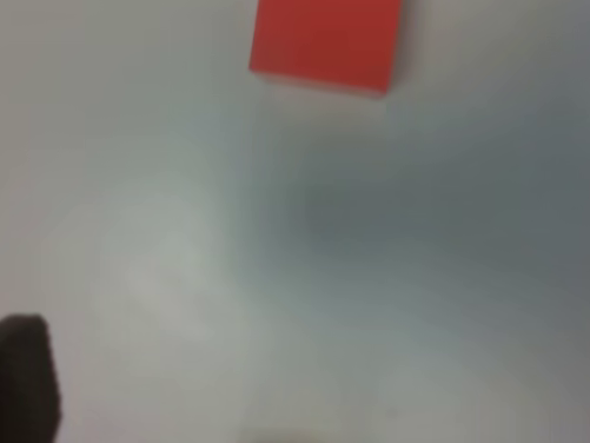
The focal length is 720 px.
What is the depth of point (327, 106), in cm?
23.2
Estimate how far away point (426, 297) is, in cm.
23.2
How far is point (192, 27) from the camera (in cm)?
23.2
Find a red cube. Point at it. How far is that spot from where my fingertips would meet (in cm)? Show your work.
Where the fingertips would meet: pixel (328, 339), depth ~ 12.0 cm
Red cube: pixel (329, 8), depth ~ 19.3 cm
Ahead = object depth - fingertip depth = 19.3 - 12.0 = 7.3 cm
Right of the fingertips ~ 0.2 cm
Down from the fingertips ~ -7.1 cm
Total distance = sqrt(ahead**2 + right**2 + down**2) = sqrt(7.3**2 + 0.2**2 + (-7.1)**2) = 10.2 cm
